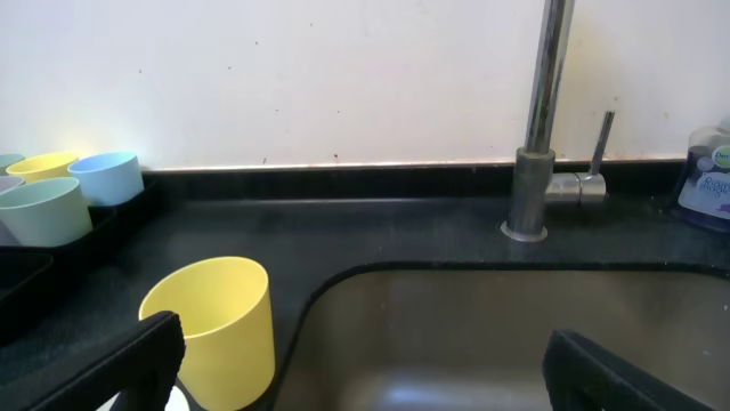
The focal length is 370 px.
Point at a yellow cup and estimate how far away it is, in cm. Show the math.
Pixel: (213, 291)
Edge pixels: (184, 267), (266, 389)
Size in pixels = sqrt((266 - 184)^2 + (389 - 267)^2) = 147 px
Actual size ≈ 9.9 cm
Depth = focal length * actual size / size in pixels = 370 * 9.9 / 147 = 24.9 cm
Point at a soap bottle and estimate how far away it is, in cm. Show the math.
Pixel: (700, 200)
Edge pixels: (700, 128), (700, 225)
Size in pixels = 225 - 128 = 97 px
Actual size ≈ 10.7 cm
Depth = focal length * actual size / size in pixels = 370 * 10.7 / 97 = 40.8 cm
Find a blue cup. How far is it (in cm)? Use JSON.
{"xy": [107, 172], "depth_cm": 45.0}
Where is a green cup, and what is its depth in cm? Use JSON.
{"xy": [43, 211], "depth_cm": 37.4}
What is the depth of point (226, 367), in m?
0.221
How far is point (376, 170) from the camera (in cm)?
49.4
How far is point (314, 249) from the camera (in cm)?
41.7
